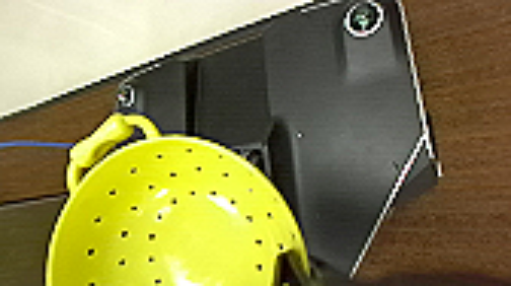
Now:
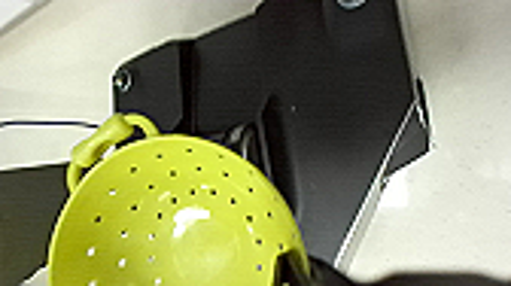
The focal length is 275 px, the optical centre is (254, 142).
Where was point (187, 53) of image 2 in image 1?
[193, 69]
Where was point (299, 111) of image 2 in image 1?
[305, 137]
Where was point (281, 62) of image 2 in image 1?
[289, 87]
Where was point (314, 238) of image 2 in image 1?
hidden
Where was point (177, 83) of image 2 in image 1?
[181, 100]
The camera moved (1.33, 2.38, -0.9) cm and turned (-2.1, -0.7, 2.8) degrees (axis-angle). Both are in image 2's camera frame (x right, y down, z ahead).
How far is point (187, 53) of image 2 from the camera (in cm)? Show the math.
In image 1: (193, 69)
Lens distortion: small
Without the rotation = (193, 69) rotated by (2.1, 0.7, -2.8) degrees = (192, 61)
Shift in y = 61 - 53 = 8 px, too small to triangulate
Depth by eye ≈ 62.1 cm
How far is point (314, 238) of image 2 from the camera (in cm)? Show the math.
In image 1: hidden, so can't triangulate
Depth by eye ≈ 41.7 cm
